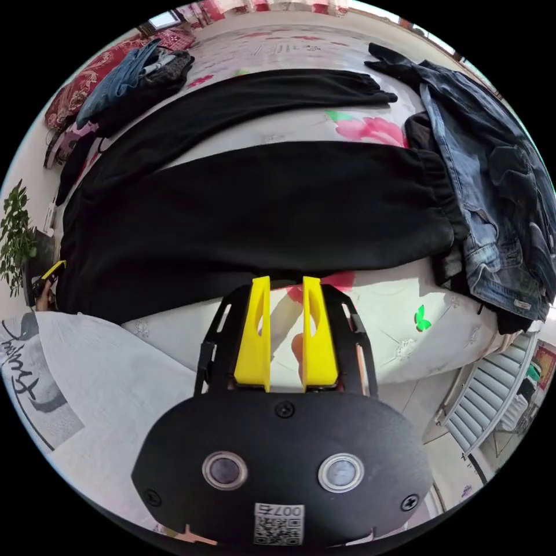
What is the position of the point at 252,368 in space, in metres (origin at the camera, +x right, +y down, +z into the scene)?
(-0.011, 0.036, 0.063)

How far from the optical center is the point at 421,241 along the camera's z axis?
19.3 centimetres

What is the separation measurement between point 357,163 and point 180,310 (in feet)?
1.225

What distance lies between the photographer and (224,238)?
0.728ft

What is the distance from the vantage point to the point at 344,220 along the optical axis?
20.5cm

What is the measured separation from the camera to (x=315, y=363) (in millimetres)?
64

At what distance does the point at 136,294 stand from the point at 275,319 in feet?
0.868

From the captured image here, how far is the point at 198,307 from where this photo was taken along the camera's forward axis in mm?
236

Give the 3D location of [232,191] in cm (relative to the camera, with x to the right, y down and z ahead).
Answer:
(-7.1, -14.2, 22.0)

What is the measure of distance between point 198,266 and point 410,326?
1.131 feet

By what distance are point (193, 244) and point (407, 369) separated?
1.332 ft

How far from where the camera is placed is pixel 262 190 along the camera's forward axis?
217 mm

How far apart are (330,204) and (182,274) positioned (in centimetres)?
25.0

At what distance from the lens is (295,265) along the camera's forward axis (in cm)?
21.5

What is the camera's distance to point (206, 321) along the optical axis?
23.5 centimetres

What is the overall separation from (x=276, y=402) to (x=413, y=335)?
269 millimetres

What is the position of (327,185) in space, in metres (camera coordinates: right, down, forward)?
(0.072, -0.145, 0.207)

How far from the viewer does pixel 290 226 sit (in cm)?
21.4
